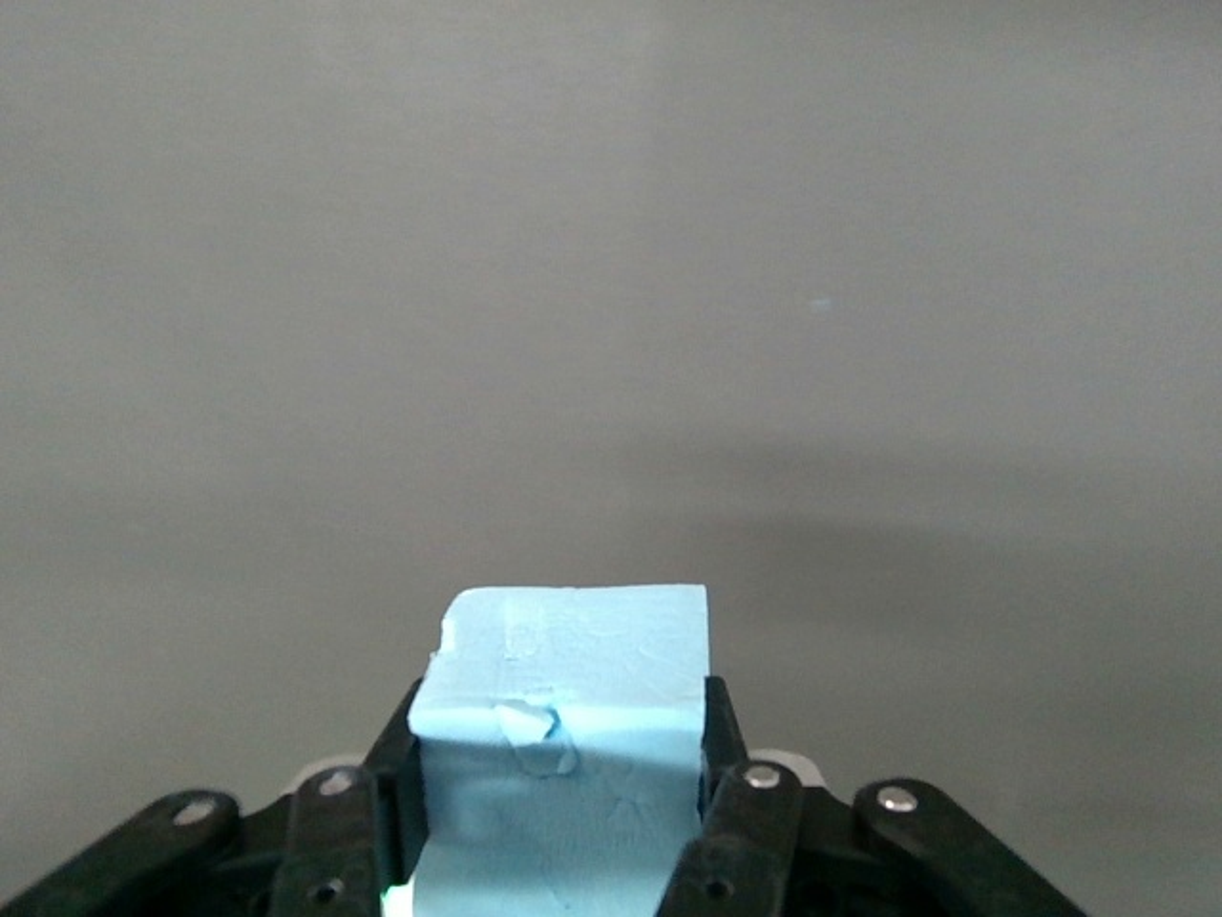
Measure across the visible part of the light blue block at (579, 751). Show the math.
Actual size ≈ 5.0 cm
Endpoints: (422, 751), (699, 751)
Size in pixels = 699 - 422 = 277 px
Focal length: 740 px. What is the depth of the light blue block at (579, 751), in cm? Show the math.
Depth = focal length × actual size / size in pixels = 740 × 5.0 / 277 = 13.4 cm
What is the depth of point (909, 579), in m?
0.576
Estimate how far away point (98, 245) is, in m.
0.512
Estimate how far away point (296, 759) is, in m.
0.640
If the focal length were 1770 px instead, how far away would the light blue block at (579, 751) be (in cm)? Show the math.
Depth = focal length × actual size / size in pixels = 1770 × 5.0 / 277 = 31.9 cm
